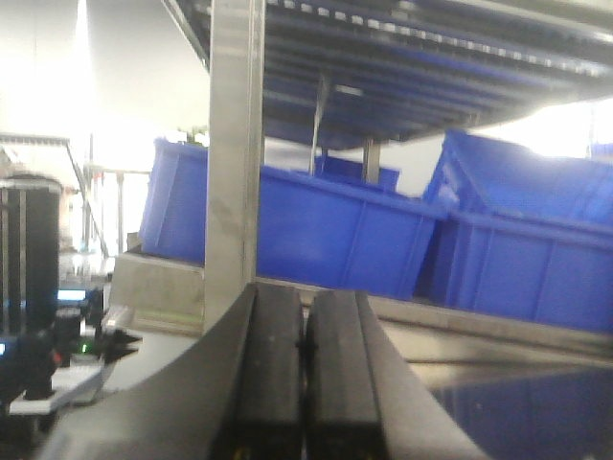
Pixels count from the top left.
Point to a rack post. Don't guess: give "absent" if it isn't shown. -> (235, 144)
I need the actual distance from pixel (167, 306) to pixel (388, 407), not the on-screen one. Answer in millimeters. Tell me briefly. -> Measured in 3D, the distance from pixel (167, 306) to pixel (388, 407) is 609 mm.
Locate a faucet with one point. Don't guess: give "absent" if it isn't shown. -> absent
